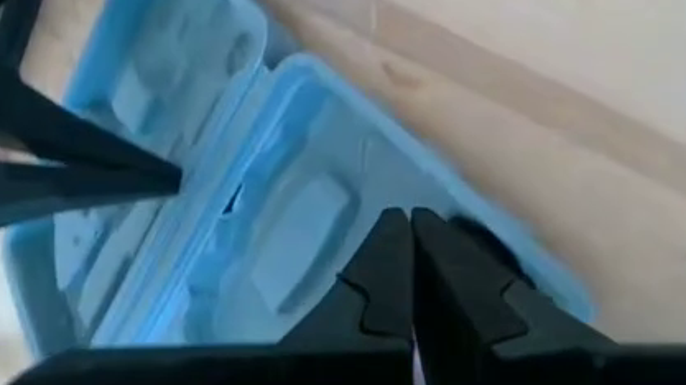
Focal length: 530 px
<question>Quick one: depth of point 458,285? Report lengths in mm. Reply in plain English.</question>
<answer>The distance from the camera to point 458,285 is 75 millimetres.</answer>
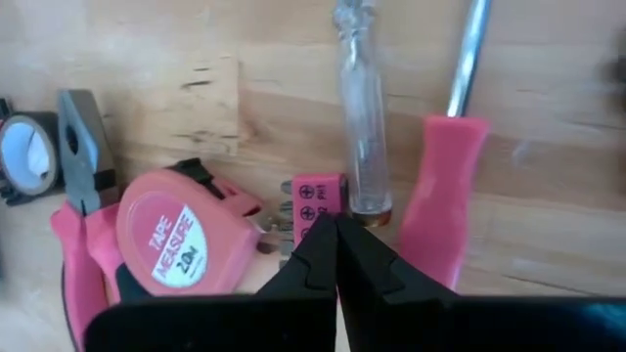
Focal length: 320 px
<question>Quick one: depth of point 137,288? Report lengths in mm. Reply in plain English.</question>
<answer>The distance from the camera to point 137,288 is 143 millimetres.</answer>
